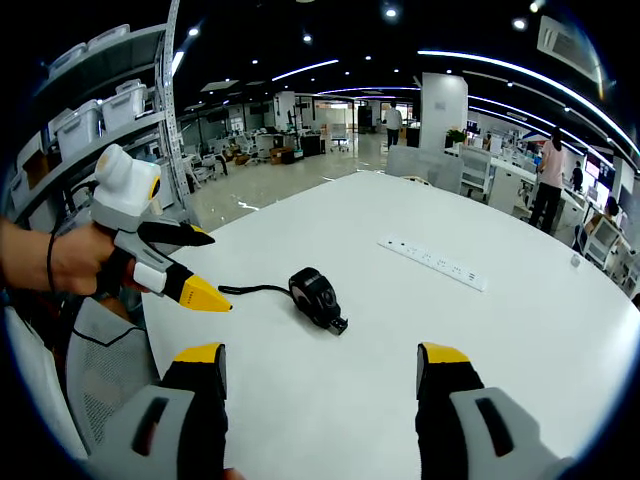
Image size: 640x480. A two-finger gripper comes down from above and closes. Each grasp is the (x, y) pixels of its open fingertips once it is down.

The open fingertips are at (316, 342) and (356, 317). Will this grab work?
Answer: No

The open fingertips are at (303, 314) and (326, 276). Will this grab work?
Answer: Yes

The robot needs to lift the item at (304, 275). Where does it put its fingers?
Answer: [[290, 303], [336, 283]]

